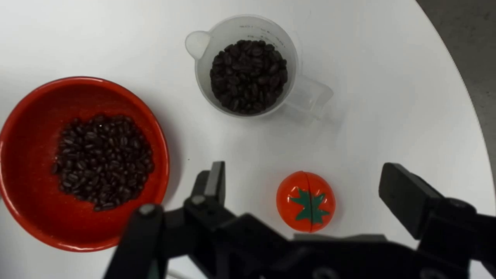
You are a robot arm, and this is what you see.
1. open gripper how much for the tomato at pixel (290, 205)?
About 59mm across.
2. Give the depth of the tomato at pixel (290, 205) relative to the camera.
271mm from the camera.
